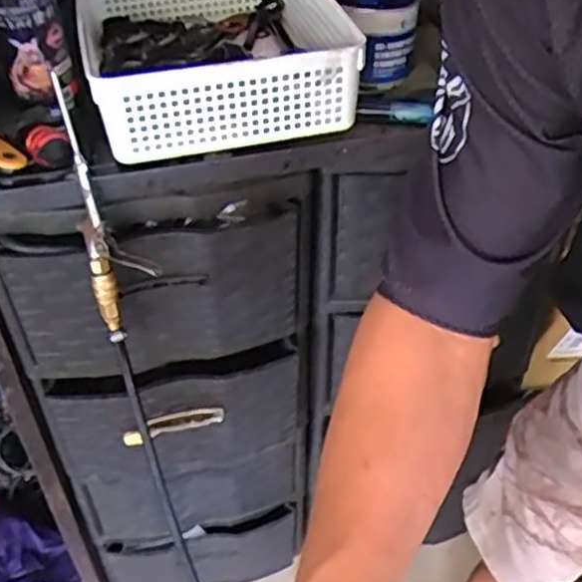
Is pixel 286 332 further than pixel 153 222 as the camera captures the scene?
Yes

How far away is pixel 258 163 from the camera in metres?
0.670

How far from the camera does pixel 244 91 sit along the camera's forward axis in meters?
0.610

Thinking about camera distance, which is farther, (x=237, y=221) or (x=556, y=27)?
(x=237, y=221)

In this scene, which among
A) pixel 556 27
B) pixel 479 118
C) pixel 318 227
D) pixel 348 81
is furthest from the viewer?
pixel 318 227

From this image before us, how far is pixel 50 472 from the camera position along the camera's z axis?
92.5cm

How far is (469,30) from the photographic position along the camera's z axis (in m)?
0.315

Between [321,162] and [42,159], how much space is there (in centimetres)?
26.1

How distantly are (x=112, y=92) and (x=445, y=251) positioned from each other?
0.333m

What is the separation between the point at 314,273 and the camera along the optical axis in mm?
821

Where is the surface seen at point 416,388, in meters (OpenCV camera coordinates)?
(0.071, 0.055, 0.404)

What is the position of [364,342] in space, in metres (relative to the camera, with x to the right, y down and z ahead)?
(0.044, 0.031, 0.426)

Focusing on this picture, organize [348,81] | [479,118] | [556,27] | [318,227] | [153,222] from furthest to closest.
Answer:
[318,227], [153,222], [348,81], [479,118], [556,27]

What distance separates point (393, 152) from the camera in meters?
0.715

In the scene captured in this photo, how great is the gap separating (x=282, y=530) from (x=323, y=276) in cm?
53.3

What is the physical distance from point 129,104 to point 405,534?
404mm

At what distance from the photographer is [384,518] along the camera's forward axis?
0.372 metres

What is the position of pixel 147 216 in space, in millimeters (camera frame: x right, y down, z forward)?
(-139, -72, 690)

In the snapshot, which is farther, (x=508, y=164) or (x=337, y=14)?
(x=337, y=14)

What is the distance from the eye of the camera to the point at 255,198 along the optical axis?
70.1 centimetres

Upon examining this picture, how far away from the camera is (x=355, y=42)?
0.618 meters

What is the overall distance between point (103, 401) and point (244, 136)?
1.151 ft

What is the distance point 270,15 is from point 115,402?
49.0cm
